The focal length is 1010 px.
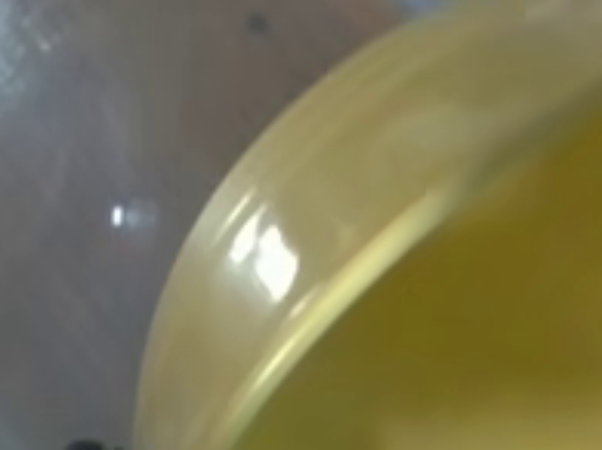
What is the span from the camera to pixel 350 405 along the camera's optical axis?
11.4 cm

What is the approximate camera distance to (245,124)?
0.799 ft

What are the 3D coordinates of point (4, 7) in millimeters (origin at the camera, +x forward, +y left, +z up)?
(224, 69, 51)

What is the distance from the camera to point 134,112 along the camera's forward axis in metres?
0.236

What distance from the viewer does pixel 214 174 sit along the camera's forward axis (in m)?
0.245

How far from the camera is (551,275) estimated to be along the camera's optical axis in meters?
0.114

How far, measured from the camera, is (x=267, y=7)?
23.8 cm

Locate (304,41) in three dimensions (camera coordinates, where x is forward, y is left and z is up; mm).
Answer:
(242, 0, 44)

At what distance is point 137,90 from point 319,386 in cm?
13.9

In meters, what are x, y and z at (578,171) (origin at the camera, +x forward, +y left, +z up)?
(0.110, -0.028, 0.006)

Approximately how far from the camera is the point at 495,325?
4.51 inches

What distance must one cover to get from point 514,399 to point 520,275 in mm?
14

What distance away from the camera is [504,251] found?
0.112 metres

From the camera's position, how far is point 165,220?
0.245m
